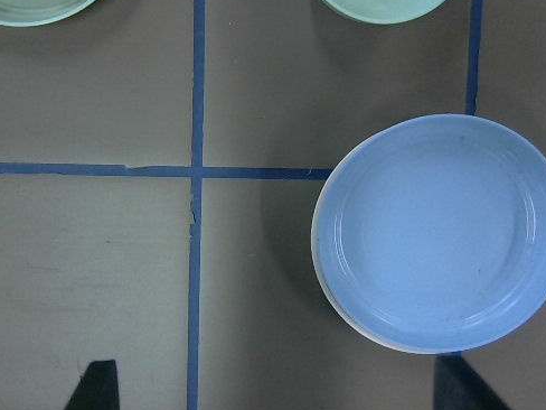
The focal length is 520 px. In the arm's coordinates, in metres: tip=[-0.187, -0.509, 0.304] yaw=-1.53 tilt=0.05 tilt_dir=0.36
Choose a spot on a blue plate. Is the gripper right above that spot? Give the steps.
Blue plate: pixel (442, 225)
Going straight down, the gripper lands at: (251, 226)
Gap right in the image ≈ 0.169 m
Gap up in the image ≈ 0.001 m
Image right, in the arm's axes = (cos(yaw), sin(yaw)) = (cos(-1.53), sin(-1.53)) = (0.041, -0.999)
Image up, in the arm's axes = (-sin(yaw), cos(yaw)) = (0.999, 0.041)
Move = gap right × image right + gap up × image up = 0.169 × (0.041, -0.999) + 0.001 × (0.999, 0.041) = (0.008, -0.169) m
Goal = tip + move = (-0.187, -0.509) + (0.008, -0.169) = (-0.179, -0.678) m
Length of the move = √(0.008² + (-0.169)²) = 0.169 m
Lined up (within 0.02 m)? 0.169 ≥ 0.02, so no
